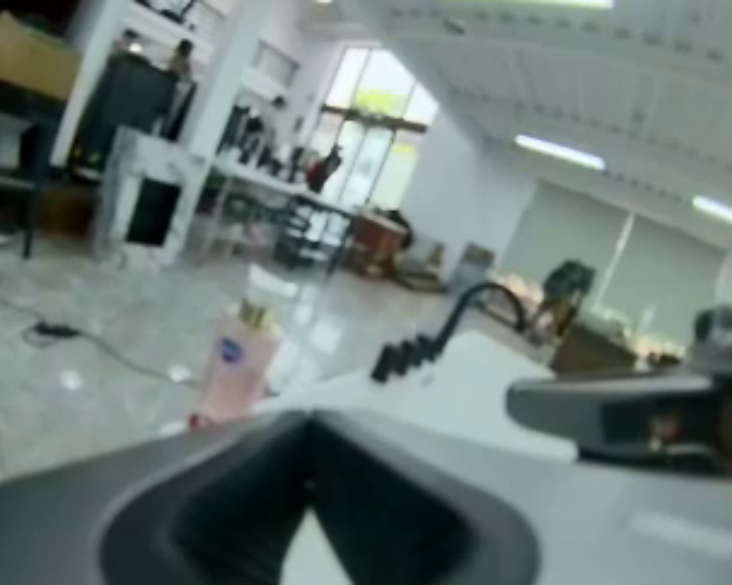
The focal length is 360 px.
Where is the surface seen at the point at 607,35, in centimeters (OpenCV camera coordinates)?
(195.6, -186.2, 219.4)

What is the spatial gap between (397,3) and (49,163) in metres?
3.374

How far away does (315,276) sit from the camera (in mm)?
3685

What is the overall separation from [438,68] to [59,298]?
468.4 cm

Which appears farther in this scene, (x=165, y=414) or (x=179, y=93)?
(x=179, y=93)

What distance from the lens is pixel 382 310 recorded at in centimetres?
370.0

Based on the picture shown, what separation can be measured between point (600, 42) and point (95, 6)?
3.740 meters

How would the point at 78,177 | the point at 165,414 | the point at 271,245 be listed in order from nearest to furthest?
1. the point at 165,414
2. the point at 78,177
3. the point at 271,245

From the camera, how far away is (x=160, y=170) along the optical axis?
1.768 metres

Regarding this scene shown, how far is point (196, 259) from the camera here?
2572 millimetres

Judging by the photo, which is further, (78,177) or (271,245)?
(271,245)

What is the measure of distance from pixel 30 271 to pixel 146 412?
3.332ft

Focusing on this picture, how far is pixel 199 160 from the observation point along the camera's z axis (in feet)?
6.387

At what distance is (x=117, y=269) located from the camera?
180.9cm

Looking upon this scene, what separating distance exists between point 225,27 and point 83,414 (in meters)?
2.600

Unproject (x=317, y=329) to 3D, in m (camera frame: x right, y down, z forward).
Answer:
(-0.324, 0.260, 2.490)

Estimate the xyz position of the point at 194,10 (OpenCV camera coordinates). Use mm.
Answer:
(-3719, -6320, 6100)

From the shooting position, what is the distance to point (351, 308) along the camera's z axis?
330.9 centimetres

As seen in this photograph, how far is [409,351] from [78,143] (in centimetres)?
253.6

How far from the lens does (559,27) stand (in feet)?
7.748

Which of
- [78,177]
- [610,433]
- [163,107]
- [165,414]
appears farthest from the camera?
[163,107]

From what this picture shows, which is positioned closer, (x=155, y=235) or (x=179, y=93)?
(x=155, y=235)

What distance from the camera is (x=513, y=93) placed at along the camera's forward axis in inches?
157.42
